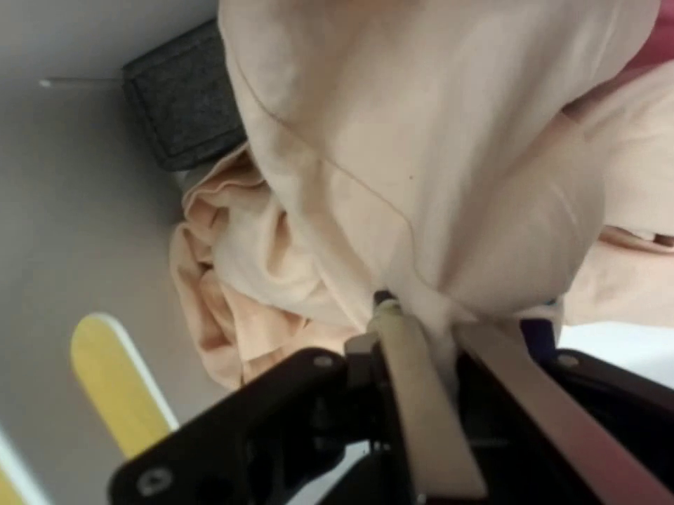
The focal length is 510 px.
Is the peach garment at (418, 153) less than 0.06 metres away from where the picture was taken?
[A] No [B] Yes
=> [A] No
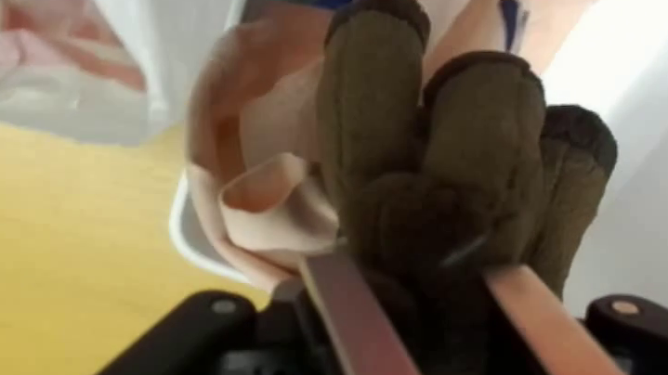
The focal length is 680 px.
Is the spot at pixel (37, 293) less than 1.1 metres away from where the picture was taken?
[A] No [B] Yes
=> [B] Yes
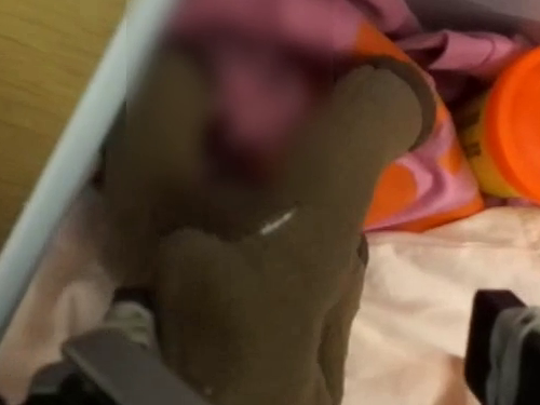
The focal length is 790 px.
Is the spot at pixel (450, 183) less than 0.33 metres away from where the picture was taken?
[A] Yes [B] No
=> [A] Yes
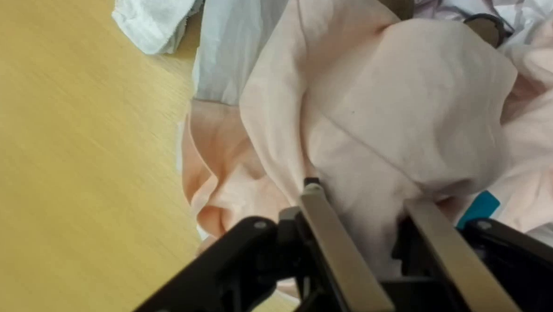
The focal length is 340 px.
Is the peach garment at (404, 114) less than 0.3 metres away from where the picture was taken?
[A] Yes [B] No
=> [A] Yes
